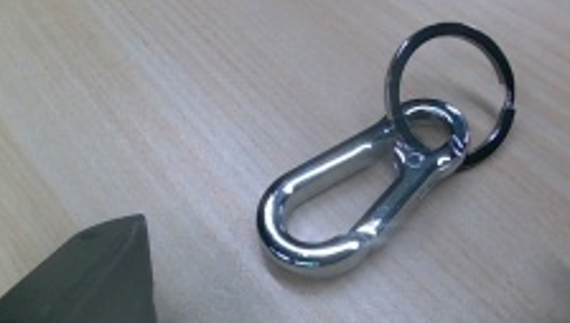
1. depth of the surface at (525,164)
4.6 inches
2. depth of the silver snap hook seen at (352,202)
4.5 inches
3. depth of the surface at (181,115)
5.1 inches
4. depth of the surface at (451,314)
3.9 inches
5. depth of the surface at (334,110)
5.0 inches
